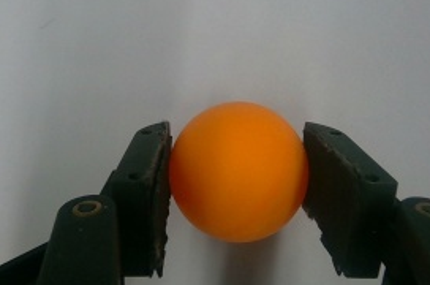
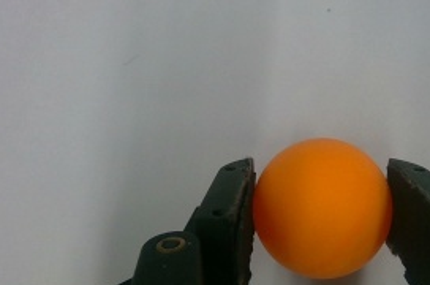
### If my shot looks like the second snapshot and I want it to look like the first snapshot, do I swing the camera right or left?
right

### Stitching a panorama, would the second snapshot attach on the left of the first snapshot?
yes

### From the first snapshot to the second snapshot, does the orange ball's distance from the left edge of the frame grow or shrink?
grow

